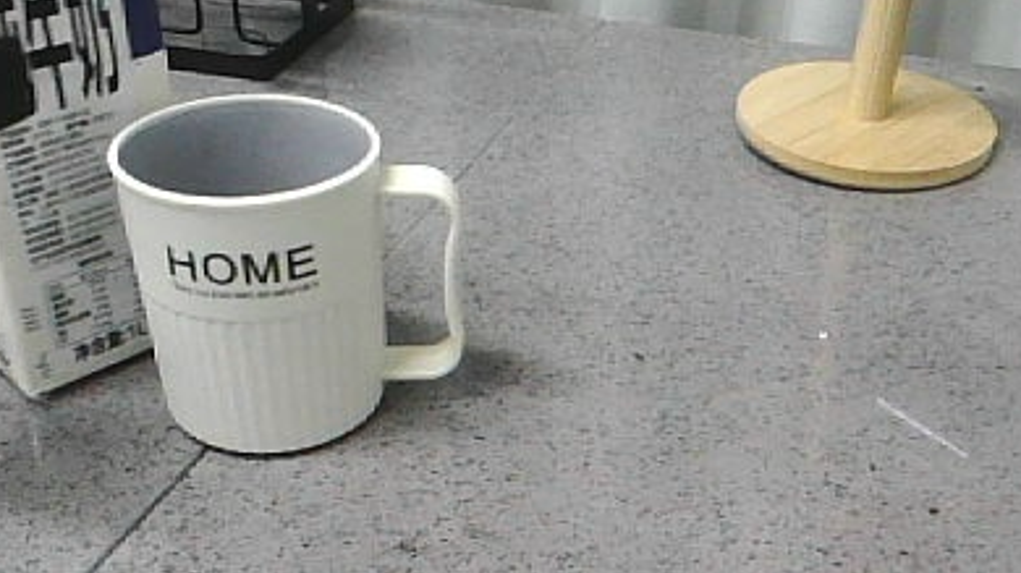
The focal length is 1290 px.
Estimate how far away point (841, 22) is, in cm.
76.6
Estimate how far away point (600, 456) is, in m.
0.435
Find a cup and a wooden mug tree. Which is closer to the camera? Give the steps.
Cup: at (276, 228), depth ≈ 38.0 cm
Wooden mug tree: at (857, 124), depth ≈ 63.1 cm
Depths: 38.0 < 63.1
Closer to the camera: cup
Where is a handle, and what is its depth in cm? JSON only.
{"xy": [433, 359], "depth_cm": 45.5}
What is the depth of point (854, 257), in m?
0.550
